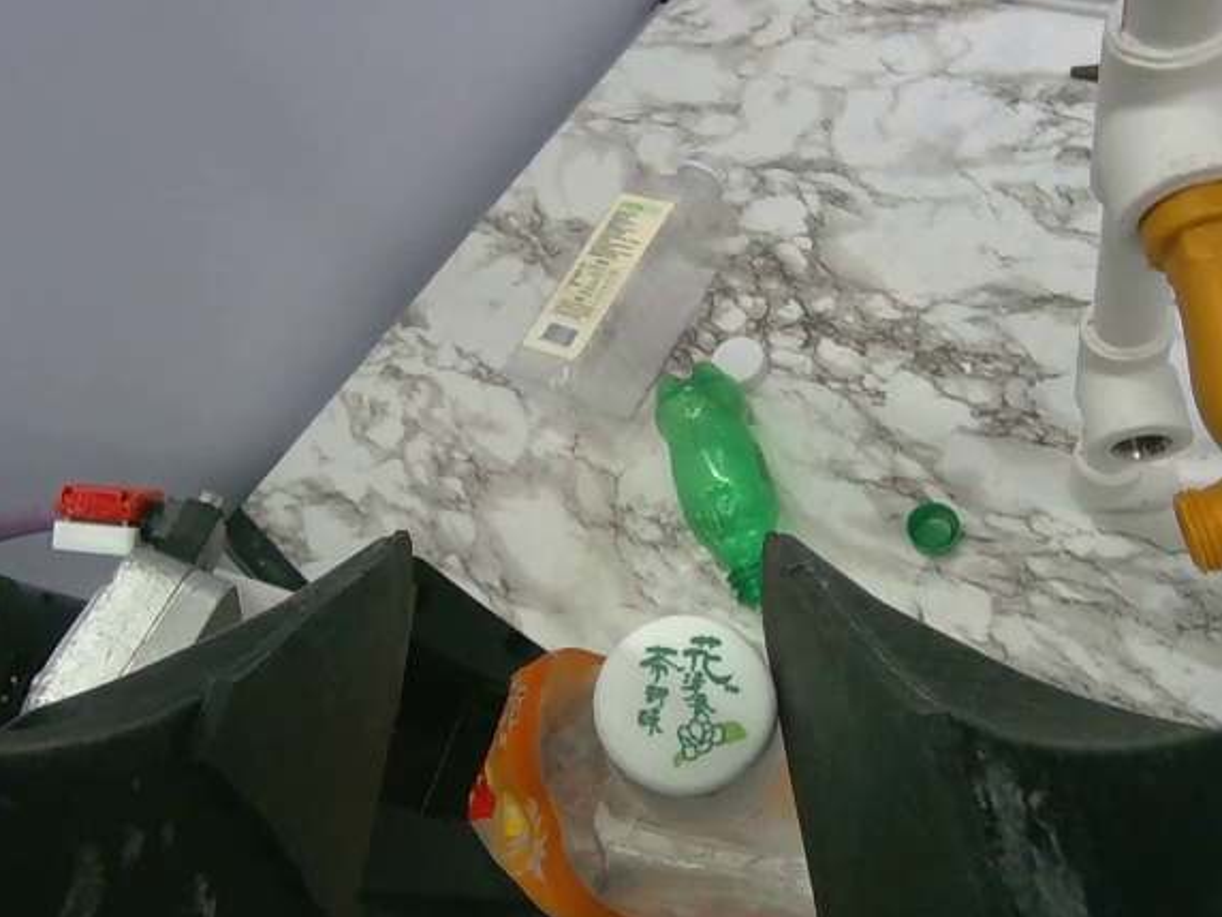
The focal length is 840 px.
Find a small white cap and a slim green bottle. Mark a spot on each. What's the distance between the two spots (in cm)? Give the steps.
Small white cap: at (740, 355), depth: about 60.7 cm
Slim green bottle: at (721, 473), depth: about 51.9 cm
Gap in the image plane: about 8.6 cm
Depth gap = 60.7 - 51.9 = 8.8 cm
Total distance = sqrt(gap in the image plane^2 + depth gap^2) = sqrt(8.6^2 + 8.8^2) = 12.3 cm
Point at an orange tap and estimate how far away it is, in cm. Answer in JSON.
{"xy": [1203, 229], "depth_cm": 21.3}
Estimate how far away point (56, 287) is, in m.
0.597
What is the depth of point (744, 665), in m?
0.132
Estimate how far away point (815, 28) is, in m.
0.739
